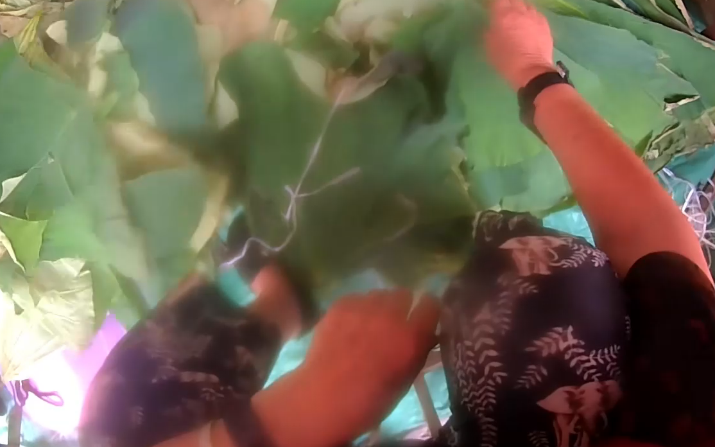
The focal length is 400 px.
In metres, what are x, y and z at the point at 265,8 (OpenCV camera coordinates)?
(-0.159, -0.369, 0.593)

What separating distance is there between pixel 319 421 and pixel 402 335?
8.0 cm

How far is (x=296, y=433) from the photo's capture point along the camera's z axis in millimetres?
216

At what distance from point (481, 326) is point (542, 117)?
0.254m

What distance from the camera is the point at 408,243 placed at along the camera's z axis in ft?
2.105

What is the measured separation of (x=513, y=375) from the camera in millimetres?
198

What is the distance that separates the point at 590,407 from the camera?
18.1cm

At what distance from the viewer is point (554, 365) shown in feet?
0.601

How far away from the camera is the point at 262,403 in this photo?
0.230 meters

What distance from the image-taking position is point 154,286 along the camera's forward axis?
0.669 meters

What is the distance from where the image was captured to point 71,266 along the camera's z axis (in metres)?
0.632

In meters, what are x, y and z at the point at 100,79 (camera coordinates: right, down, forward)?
(-0.449, -0.261, 0.551)

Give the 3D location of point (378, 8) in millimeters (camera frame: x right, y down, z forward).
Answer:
(30, -362, 594)

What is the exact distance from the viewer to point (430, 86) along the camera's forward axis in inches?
22.74
